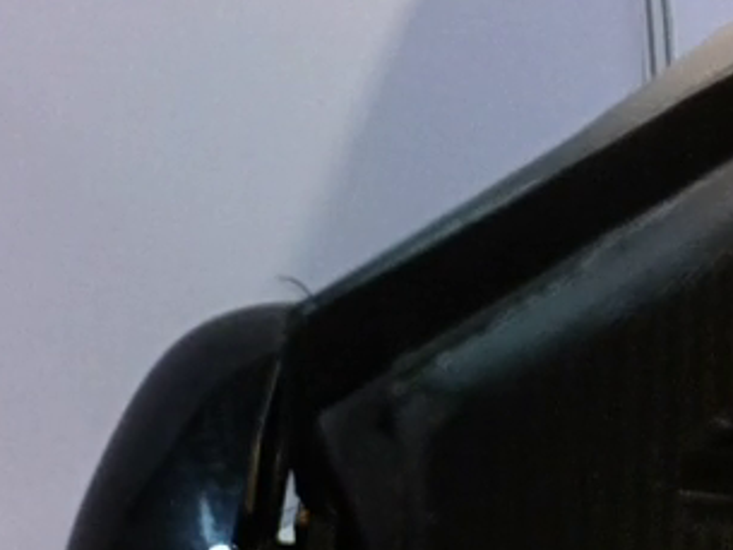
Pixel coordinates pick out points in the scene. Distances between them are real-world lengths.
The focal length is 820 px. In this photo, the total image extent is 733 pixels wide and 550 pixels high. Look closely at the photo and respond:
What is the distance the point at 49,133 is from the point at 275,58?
7.73 inches

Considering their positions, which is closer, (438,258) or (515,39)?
(438,258)

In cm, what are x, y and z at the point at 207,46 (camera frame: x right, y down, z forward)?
(-12.4, -17.8, 61.4)

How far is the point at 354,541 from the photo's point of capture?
0.220 feet

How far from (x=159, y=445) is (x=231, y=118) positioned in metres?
0.593

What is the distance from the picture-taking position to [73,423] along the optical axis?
0.599 metres

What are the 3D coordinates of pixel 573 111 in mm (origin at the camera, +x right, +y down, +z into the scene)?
(228, -181, 875)

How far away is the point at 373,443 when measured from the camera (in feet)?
0.206

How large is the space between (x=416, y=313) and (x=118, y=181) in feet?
1.848

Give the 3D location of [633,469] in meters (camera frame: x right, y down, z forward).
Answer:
(0.014, 0.010, 0.040)

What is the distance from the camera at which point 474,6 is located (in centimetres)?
76.5

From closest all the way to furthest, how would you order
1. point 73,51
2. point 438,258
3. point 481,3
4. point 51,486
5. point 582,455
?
point 582,455
point 438,258
point 73,51
point 51,486
point 481,3

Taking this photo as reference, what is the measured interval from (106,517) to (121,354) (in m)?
0.577

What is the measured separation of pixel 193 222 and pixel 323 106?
151mm

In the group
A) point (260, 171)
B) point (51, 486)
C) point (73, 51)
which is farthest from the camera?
point (260, 171)

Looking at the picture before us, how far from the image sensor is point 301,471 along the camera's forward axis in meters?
0.065

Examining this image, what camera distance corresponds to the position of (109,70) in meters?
0.572

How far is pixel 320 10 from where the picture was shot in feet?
2.186

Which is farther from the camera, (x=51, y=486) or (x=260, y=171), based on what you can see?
(x=260, y=171)

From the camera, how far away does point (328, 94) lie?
68.6 cm

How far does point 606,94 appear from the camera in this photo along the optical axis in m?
0.907

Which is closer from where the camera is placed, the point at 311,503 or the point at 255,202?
the point at 311,503

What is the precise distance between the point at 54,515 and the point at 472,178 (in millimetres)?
496
